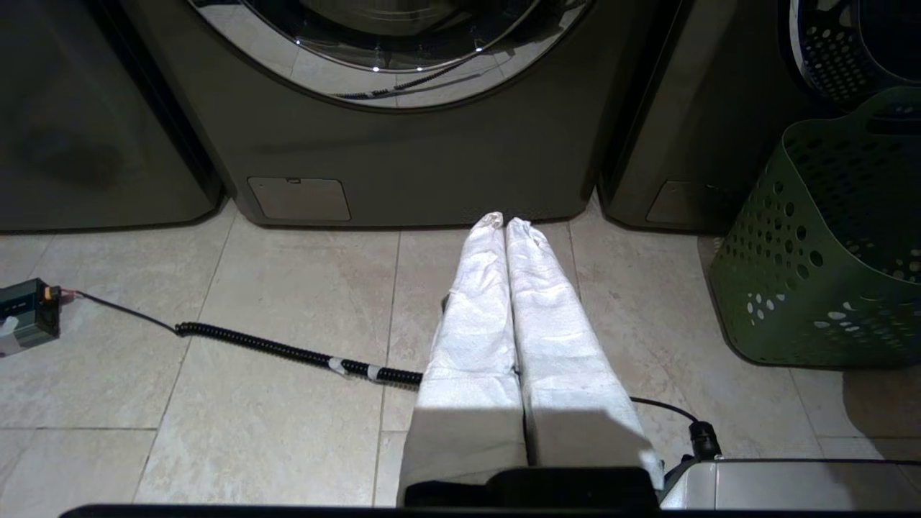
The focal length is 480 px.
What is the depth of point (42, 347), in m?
0.775
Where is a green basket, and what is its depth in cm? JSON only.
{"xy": [817, 263], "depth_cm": 56.6}
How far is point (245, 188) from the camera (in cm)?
80.4
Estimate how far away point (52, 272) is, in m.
0.849
